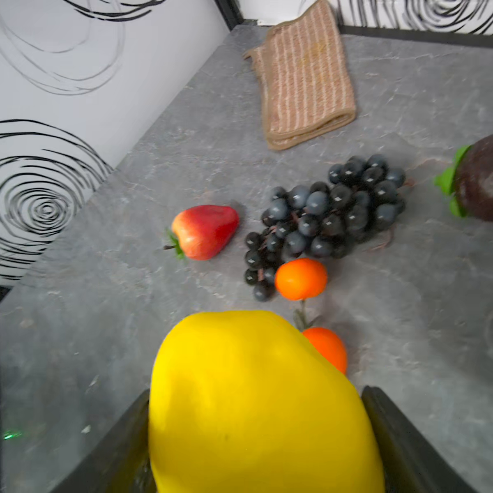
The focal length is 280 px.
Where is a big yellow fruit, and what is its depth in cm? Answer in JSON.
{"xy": [260, 420], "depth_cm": 7.0}
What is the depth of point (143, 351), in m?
0.32
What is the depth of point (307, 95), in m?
0.36
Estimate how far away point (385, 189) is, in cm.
22.1
